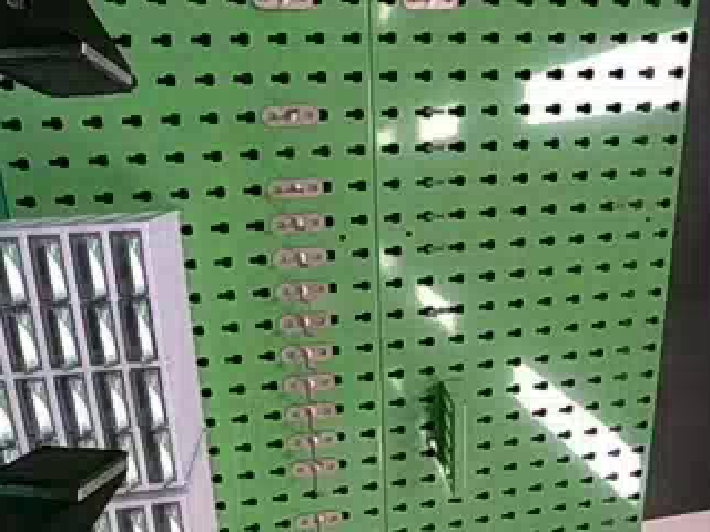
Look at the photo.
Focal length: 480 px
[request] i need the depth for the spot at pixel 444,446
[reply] That's 759 millimeters.
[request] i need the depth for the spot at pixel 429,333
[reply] That's 750 millimeters.
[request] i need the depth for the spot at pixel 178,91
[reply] That's 631 millimeters.
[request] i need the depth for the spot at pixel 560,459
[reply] That's 837 millimeters.
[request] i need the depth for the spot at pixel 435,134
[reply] That's 688 millimeters.
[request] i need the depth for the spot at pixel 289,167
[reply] That's 670 millimeters.
